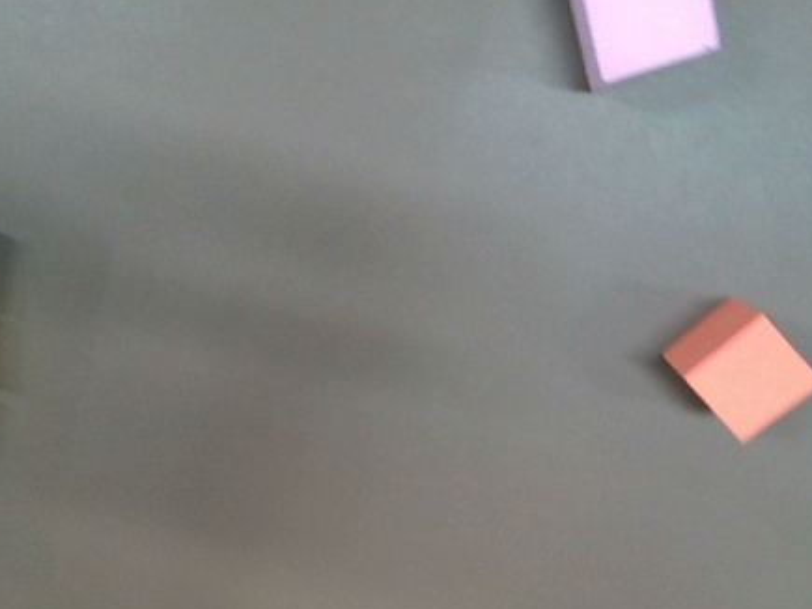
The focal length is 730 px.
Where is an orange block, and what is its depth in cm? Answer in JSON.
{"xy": [734, 355], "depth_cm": 43.9}
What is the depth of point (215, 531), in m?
0.607
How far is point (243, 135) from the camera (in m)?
0.497
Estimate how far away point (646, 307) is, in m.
0.498
